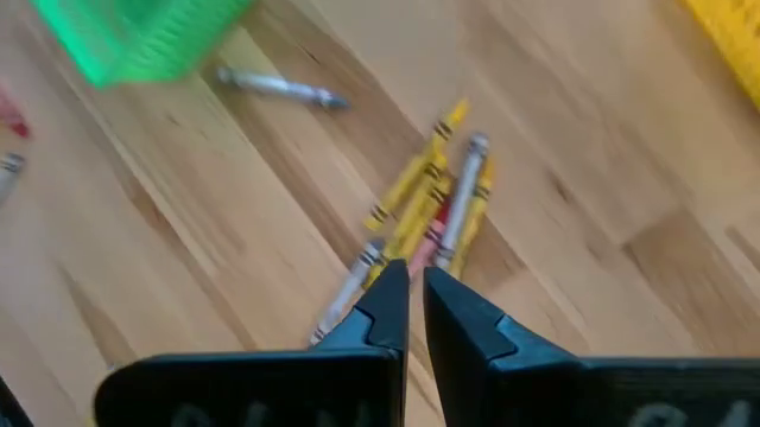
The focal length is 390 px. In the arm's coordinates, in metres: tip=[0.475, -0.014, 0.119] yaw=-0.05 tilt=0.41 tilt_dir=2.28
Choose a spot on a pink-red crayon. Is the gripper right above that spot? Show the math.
Pink-red crayon: at (431, 241)
Spot straight below the gripper: (463, 232)
Error right in the image: about -0.019 m
Error up in the image: about -0.006 m
Image right, in the arm's axes = (cos(yaw), sin(yaw)) = (cos(-0.05), sin(-0.05)) = (0.999, -0.050)
Image up, in the arm's axes = (-sin(yaw), cos(yaw)) = (0.050, 0.999)
Move = error right * image right + error up * image up = -0.019 * (0.999, -0.050) + (-0.006) * (0.050, 0.999) = (-0.019, -0.005) m
Goal = tip + move = (0.475, -0.014) + (-0.019, -0.005) = (0.456, -0.019) m
Length of the move = sqrt((-0.019)^2 + (-0.005)^2) = 0.01965 m
Lined up (within 0.02 m)? 0.01965 < 0.02, so yes
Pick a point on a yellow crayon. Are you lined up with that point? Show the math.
Yellow crayon: at (447, 125)
Spot straight below the gripper: (463, 232)
Error right in the image: about -0.010 m
Error up in the image: about 0.062 m
Image right, in the arm's axes = (cos(yaw), sin(yaw)) = (cos(-0.05), sin(-0.05)) = (0.999, -0.050)
Image up, in the arm's axes = (-sin(yaw), cos(yaw)) = (0.050, 0.999)
Move = error right * image right + error up * image up = -0.010 * (0.999, -0.050) + 0.062 * (0.050, 0.999) = (-0.007, 0.062) m
Goal = tip + move = (0.475, -0.014) + (-0.007, 0.062) = (0.468, 0.048) m
Length of the move = sqrt((-0.007)^2 + 0.062^2) = 0.062 m
Lined up (within 0.02 m)? 0.062 >= 0.02, so no
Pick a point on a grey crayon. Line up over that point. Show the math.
Grey crayon: at (270, 84)
Spot straight below the gripper: (463, 232)
Error right in the image: about -0.123 m
Error up in the image: about 0.092 m
Image right, in the arm's axes = (cos(yaw), sin(yaw)) = (cos(-0.05), sin(-0.05)) = (0.999, -0.050)
Image up, in the arm's axes = (-sin(yaw), cos(yaw)) = (0.050, 0.999)
Move = error right * image right + error up * image up = -0.123 * (0.999, -0.050) + 0.092 * (0.050, 0.999) = (-0.118, 0.098) m
Goal = tip + move = (0.475, -0.014) + (-0.118, 0.098) = (0.357, 0.084) m
Length of the move = sqrt((-0.118)^2 + 0.098^2) = 0.153 m
Lined up before moving (within 0.02 m)? 0.153 >= 0.02, so no
